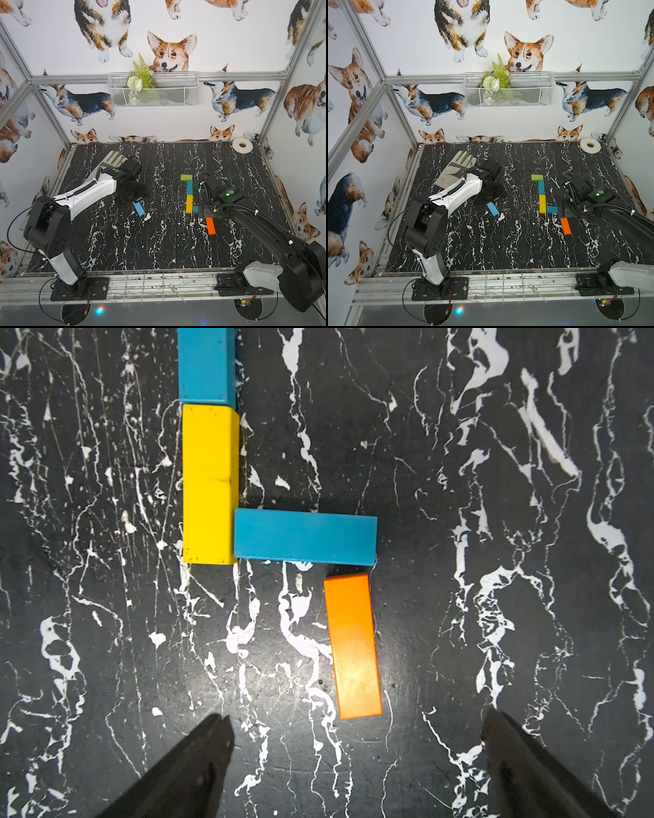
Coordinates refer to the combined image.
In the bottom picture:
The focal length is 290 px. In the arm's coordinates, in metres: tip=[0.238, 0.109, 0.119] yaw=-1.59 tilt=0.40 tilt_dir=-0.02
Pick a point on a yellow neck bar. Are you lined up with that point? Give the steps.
Yellow neck bar: at (210, 484)
Spot straight below the gripper: (360, 633)
Gap right in the picture ≈ -0.094 m
Gap up in the picture ≈ 0.089 m
Picture right, in the arm's axes = (cos(yaw), sin(yaw)) = (cos(-1.59), sin(-1.59)) = (-0.019, -1.000)
Picture up, in the arm's axes = (-sin(yaw), cos(yaw)) = (1.000, -0.019)
Move = gap right · picture right + gap up · picture up = -0.094 · (-0.019, -1.000) + 0.089 · (1.000, -0.019) = (0.091, 0.092) m
New position = tip + move = (0.238, 0.109) + (0.091, 0.092) = (0.329, 0.201) m
Length of the move = √(0.091² + 0.092²) = 0.129 m
Lined up (within 0.02 m)? 0.129 ≥ 0.02, so no
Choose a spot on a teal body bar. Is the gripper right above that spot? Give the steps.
Teal body bar: at (306, 538)
Spot straight below the gripper: (360, 633)
Gap right in the picture ≈ -0.034 m
Gap up in the picture ≈ 0.057 m
Picture right, in the arm's axes = (cos(yaw), sin(yaw)) = (cos(-1.59), sin(-1.59)) = (-0.019, -1.000)
Picture up, in the arm's axes = (-sin(yaw), cos(yaw)) = (1.000, -0.019)
Move = gap right · picture right + gap up · picture up = -0.034 · (-0.019, -1.000) + 0.057 · (1.000, -0.019) = (0.058, 0.033) m
New position = tip + move = (0.238, 0.109) + (0.058, 0.033) = (0.296, 0.142) m
Length of the move = √(0.058² + 0.033²) = 0.067 m
Lined up (within 0.02 m)? 0.067 ≥ 0.02, so no
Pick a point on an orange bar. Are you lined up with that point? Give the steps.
Orange bar: at (354, 647)
Spot straight below the gripper: (360, 633)
Gap right in the picture ≈ -0.004 m
Gap up in the picture ≈ -0.009 m
Picture right, in the arm's axes = (cos(yaw), sin(yaw)) = (cos(-1.59), sin(-1.59)) = (-0.019, -1.000)
Picture up, in the arm's axes = (-sin(yaw), cos(yaw)) = (1.000, -0.019)
Move = gap right · picture right + gap up · picture up = -0.004 · (-0.019, -1.000) + (-0.009) · (1.000, -0.019) = (-0.009, 0.004) m
New position = tip + move = (0.238, 0.109) + (-0.009, 0.004) = (0.229, 0.113) m
Length of the move = √((-0.009)² + 0.004²) = 0.010 m
Lined up (within 0.02 m)? 0.010 < 0.02, so yes
